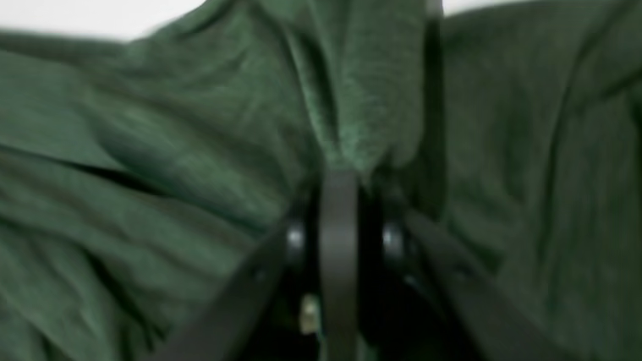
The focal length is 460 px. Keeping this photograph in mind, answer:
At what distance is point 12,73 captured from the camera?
248 millimetres

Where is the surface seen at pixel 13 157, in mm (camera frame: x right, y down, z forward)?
(-155, -10, 261)

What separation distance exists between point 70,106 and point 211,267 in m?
0.097

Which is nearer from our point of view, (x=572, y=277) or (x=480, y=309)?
(x=480, y=309)

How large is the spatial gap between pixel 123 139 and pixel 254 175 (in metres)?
0.065

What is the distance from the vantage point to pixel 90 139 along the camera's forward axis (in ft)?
0.752

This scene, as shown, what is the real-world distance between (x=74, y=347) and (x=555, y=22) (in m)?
0.247

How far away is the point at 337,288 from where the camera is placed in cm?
9.0

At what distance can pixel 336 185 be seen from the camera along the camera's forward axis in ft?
0.334

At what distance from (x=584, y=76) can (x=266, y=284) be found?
0.148 meters

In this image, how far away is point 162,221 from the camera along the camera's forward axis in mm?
227

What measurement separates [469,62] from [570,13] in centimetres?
4.1

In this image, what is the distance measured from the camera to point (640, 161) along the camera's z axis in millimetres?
156

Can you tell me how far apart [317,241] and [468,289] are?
3.3 cm

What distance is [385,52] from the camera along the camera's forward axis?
6.17 inches

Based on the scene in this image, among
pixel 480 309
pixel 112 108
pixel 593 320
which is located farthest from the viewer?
pixel 112 108

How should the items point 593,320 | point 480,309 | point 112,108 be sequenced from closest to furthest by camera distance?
point 480,309 < point 593,320 < point 112,108

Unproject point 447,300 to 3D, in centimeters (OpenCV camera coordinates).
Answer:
(2.1, 2.0, 7.4)

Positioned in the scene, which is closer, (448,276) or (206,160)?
(448,276)

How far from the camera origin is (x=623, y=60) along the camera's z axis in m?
0.162

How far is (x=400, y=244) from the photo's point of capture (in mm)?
92

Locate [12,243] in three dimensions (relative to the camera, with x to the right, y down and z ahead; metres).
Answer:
(-0.149, 0.032, 0.246)
